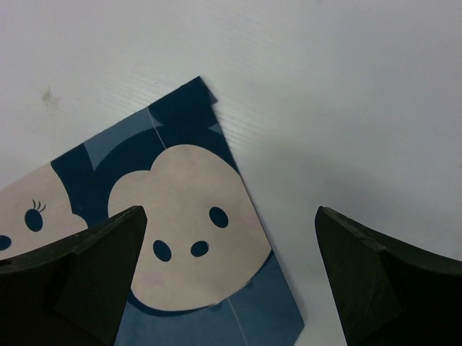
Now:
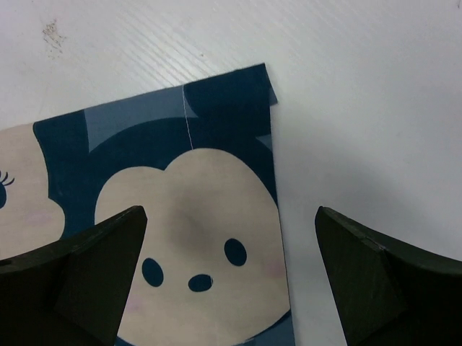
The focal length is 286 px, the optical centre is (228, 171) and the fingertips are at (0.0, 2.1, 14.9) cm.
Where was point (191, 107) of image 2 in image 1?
[156, 119]
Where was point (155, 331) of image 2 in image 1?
[175, 295]
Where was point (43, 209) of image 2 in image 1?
[70, 223]
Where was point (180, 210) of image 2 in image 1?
[170, 197]
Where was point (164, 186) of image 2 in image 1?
[154, 181]
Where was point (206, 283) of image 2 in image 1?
[204, 247]
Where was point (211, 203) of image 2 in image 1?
[191, 184]
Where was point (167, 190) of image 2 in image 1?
[156, 184]
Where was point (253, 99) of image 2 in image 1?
[198, 102]
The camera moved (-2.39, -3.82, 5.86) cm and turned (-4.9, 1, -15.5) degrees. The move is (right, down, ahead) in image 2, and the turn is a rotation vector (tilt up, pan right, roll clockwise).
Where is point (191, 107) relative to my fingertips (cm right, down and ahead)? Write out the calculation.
Same point in image 1: (156, 119)
Lens distortion: small
Without the rotation = (156, 119) rotated by (4.9, -1, 15.5) degrees = (169, 75)
Disparity in y = 75 - 107 = -32 px
Pixels from centre = 75 - 171 = -96 px
Depth = (focal length * move down - pixels from centre * move ahead) / disparity = (286 * (-3.82) - (-96) * 5.86) / (-32) = (-1092.52 - (-562.56)) / (-32) = -529.96 / (-32) = 16.6 cm
Right of the camera = (x - centre x) * depth / focal length = (191 - 228) * 16.6 / 286 = -2.1 cm
Down from the camera = (y - centre y) * depth / focal length = (107 - 171) * 16.6 / 286 = -3.7 cm
From the fingertips = (right, down, depth) - fingertips = (-2.1, -3.7, 16.6) - (0.0, 2.1, 14.9) = (-2.1, -5.8, 1.7) cm
Between the fingers? no
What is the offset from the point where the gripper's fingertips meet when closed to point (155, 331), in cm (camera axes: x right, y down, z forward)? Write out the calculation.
Same point in image 1: (175, 295)
Lens distortion: small
Without the rotation = (175, 295) rotated by (4.9, -1, 15.5) degrees = (144, 249)
Disparity in y = 249 - 331 = -82 px
Pixels from centre = 249 - 171 = 78 px
Depth = (focal length * move down - pixels from centre * move ahead) / disparity = (286 * (-3.82) - 78 * 5.86) / (-82) = (-1092.52 - 457.08) / (-82) = -1549.6 / (-82) = 18.9 cm
Right of the camera = (x - centre x) * depth / focal length = (155 - 228) * 18.9 / 286 = -4.8 cm
Down from the camera = (y - centre y) * depth / focal length = (331 - 171) * 18.9 / 286 = 10.6 cm
From the fingertips = (right, down, depth) - fingertips = (-4.8, 10.6, 18.9) - (0.0, 2.1, 14.9) = (-4.8, 8.5, 4.0) cm
Between the fingers? no
